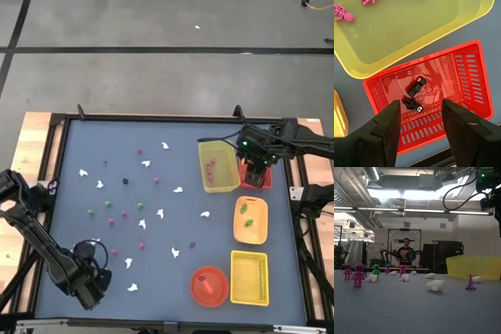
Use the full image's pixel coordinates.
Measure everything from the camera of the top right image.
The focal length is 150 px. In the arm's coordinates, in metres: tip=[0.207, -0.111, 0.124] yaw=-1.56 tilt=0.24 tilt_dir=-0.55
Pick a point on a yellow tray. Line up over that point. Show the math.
Yellow tray: at (411, 32)
Where the gripper would land: (402, 81)
Offset right in the image ≈ 0.014 m
Offset up in the image ≈ 0.075 m
Image right, in the arm's axes = (cos(yaw), sin(yaw)) = (cos(-1.56), sin(-1.56)) = (0.011, -1.000)
Image up, in the arm's axes = (-sin(yaw), cos(yaw)) = (1.000, 0.011)
Move = offset right × image right + offset up × image up = 0.014 × (0.011, -1.000) + 0.075 × (1.000, 0.011) = (0.075, -0.013) m
Target = tip + move = (0.207, -0.111) + (0.075, -0.013) = (0.282, -0.124) m
Distance to move = √(0.075² + (-0.013)²) = 0.076 m
Lined up already (within 0.02 m)? 0.076 ≥ 0.02, so no
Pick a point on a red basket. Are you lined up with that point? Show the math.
Red basket: at (469, 88)
Where the gripper would land: (402, 81)
Offset right in the image ≈ 0.103 m
Offset up in the image ≈ -0.009 m
Image right, in the arm's axes = (cos(yaw), sin(yaw)) = (cos(-1.56), sin(-1.56)) = (0.011, -1.000)
Image up, in the arm's axes = (-sin(yaw), cos(yaw)) = (1.000, 0.011)
Move = offset right × image right + offset up × image up = 0.103 × (0.011, -1.000) + (-0.009) × (1.000, 0.011) = (-0.008, -0.103) m
Target = tip + move = (0.207, -0.111) + (-0.008, -0.103) = (0.199, -0.214) m
Distance to move = √((-0.008)² + (-0.103)²) = 0.103 m
Lined up (within 0.02 m)? 0.103 ≥ 0.02, so no
